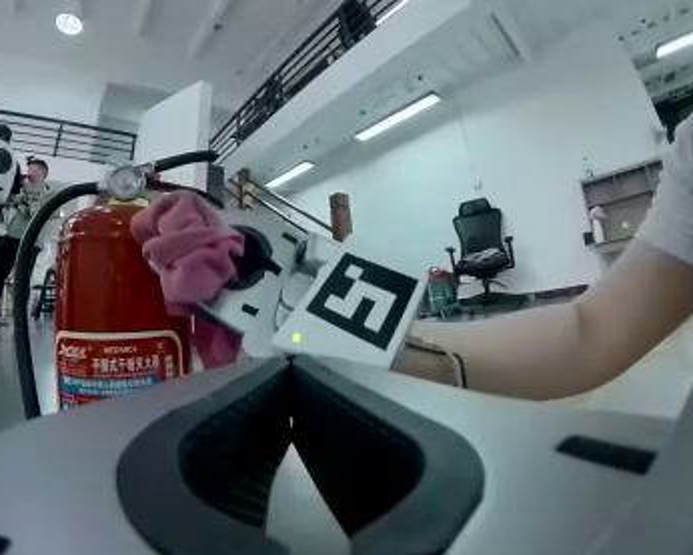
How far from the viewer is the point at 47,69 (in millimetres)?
3043

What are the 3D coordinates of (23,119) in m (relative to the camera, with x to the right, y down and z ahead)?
(-5.498, -2.509, 2.888)

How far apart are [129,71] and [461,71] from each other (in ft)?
20.444

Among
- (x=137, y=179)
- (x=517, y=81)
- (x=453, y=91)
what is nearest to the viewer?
(x=137, y=179)

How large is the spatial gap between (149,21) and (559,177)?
751.7 cm

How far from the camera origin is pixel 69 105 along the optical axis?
11.539 ft

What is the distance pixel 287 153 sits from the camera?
4079 millimetres

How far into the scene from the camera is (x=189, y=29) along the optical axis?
4470 millimetres

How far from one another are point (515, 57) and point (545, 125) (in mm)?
838

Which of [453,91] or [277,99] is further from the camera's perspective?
[277,99]

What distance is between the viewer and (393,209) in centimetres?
394.6

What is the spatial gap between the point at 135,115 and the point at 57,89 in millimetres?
2097

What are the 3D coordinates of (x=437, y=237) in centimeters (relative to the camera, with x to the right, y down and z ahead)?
(108.9, -45.5, 357.3)

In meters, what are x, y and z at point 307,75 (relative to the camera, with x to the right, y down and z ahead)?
(-0.447, -2.680, 3.419)

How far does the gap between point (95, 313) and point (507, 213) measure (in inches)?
135.61

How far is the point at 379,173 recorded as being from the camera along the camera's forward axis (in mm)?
4026

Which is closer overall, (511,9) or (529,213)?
(511,9)

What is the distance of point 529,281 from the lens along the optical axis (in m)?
2.962

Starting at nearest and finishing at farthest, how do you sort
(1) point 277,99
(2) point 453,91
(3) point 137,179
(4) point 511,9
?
(3) point 137,179 < (4) point 511,9 < (2) point 453,91 < (1) point 277,99

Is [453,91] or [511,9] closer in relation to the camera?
[511,9]

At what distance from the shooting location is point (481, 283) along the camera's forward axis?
323.6 centimetres

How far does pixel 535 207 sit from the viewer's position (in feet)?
9.158

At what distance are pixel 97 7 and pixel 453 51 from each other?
6506 mm
